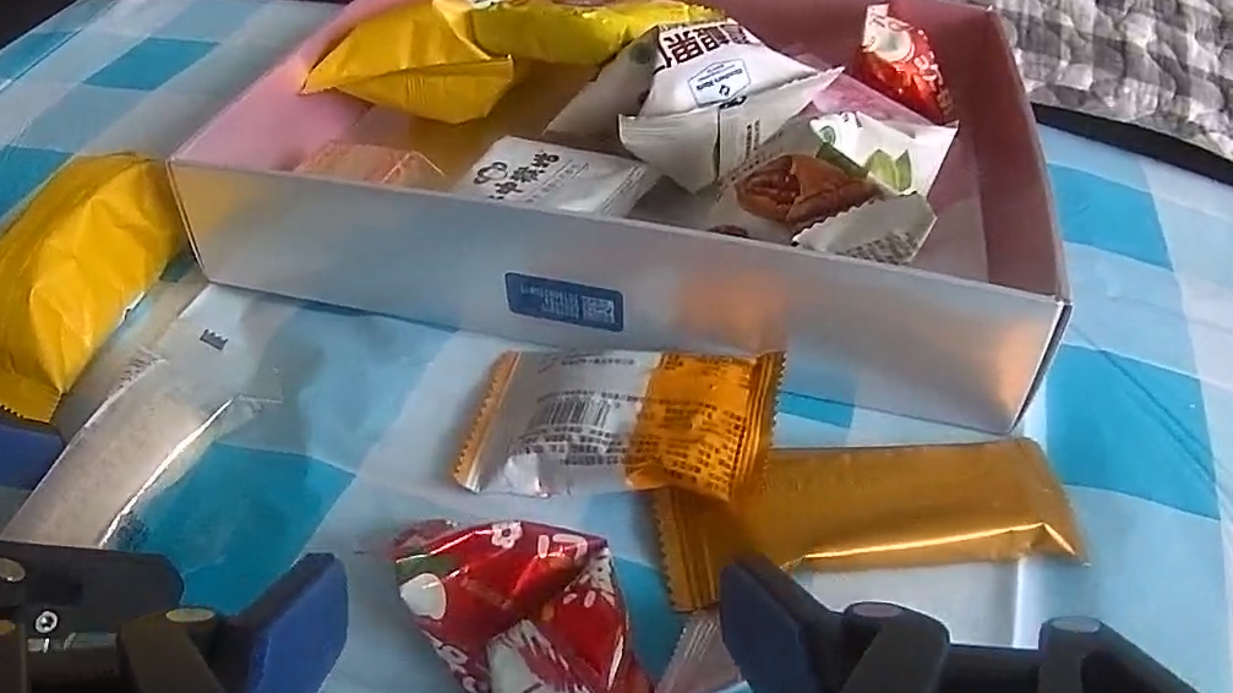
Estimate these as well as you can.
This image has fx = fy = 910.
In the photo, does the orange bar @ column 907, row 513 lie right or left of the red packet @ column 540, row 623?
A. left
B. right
B. right
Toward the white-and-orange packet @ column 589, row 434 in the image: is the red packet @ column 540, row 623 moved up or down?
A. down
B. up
B. up
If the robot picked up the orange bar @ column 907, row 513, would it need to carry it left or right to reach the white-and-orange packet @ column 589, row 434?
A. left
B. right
A. left
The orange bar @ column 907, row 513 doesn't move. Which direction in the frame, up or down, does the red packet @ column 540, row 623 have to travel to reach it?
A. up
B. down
A. up
